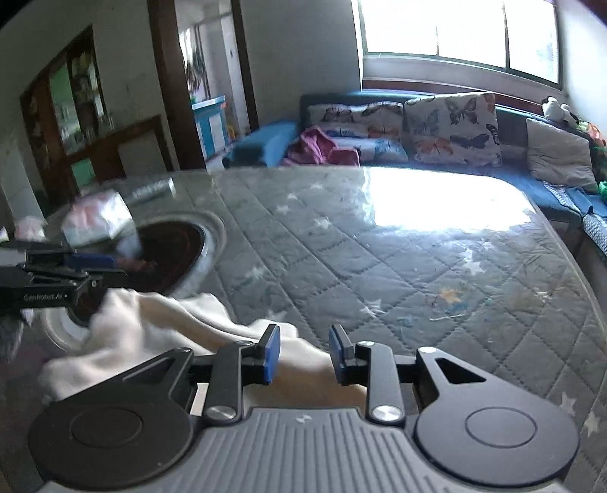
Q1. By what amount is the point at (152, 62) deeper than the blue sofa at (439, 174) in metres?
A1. 1.2 m

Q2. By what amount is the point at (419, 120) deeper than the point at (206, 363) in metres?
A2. 1.3 m

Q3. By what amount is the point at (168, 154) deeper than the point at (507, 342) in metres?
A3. 2.0 m

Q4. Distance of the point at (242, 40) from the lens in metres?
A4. 1.5 m

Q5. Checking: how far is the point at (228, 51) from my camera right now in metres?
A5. 3.2 m

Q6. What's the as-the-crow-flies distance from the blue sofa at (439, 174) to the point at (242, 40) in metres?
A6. 1.9 m

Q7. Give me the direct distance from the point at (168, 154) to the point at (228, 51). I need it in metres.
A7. 2.4 m

